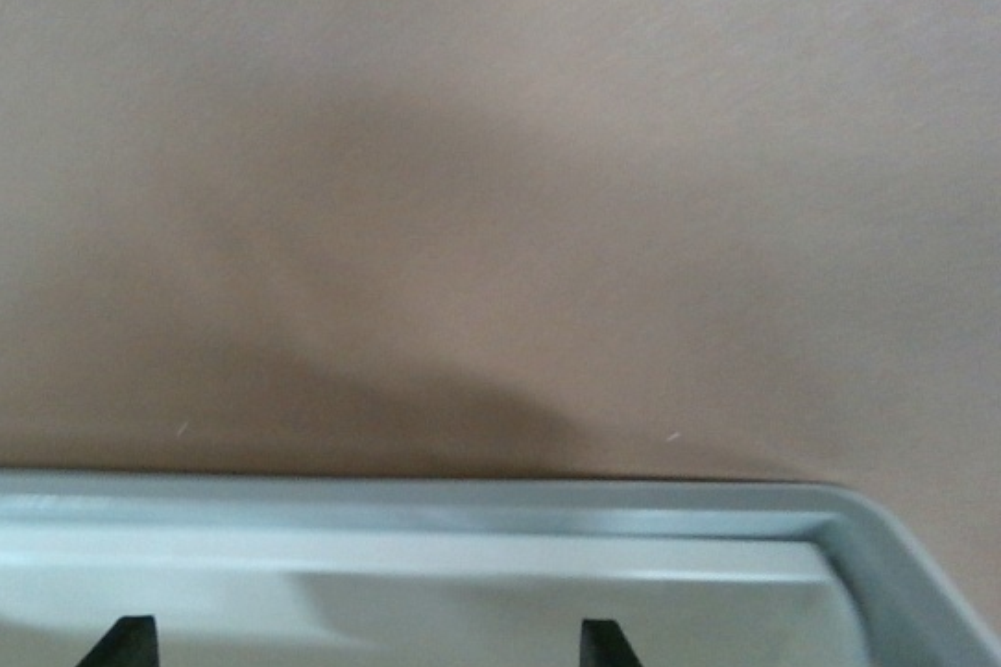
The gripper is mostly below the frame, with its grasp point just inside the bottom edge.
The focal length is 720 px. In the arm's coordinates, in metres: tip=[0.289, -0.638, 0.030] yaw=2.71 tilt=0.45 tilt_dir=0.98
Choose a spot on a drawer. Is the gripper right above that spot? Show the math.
Drawer: pixel (375, 527)
Spot straight below the gripper: (378, 603)
Error right in the picture: about -0.001 m
Error up in the picture: about 0.018 m
Picture right, in the arm's axes = (cos(yaw), sin(yaw)) = (cos(2.71), sin(2.71)) = (-0.908, 0.418)
Picture up, in the arm's axes = (-sin(yaw), cos(yaw)) = (-0.418, -0.908)
Move = error right * picture right + error up * picture up = -0.001 * (-0.908, 0.418) + 0.018 * (-0.418, -0.908) = (-0.007, -0.017) m
New position = tip + move = (0.289, -0.638) + (-0.007, -0.017) = (0.282, -0.655) m
Length of the move = sqrt((-0.007)^2 + (-0.017)^2) = 0.018 m
Lined up (within 0.02 m)? 0.018 < 0.02, so yes
